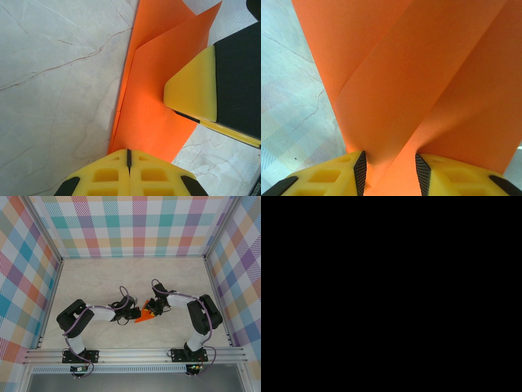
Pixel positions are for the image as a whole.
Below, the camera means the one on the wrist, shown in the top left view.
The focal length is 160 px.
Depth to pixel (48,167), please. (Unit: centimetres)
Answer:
7.5 centimetres
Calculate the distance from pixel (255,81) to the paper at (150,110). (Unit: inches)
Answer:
2.4 inches
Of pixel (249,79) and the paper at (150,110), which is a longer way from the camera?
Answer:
the paper at (150,110)
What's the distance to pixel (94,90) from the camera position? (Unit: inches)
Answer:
3.4 inches
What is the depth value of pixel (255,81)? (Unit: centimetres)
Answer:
6.1 centimetres
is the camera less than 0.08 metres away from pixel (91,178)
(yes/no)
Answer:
yes
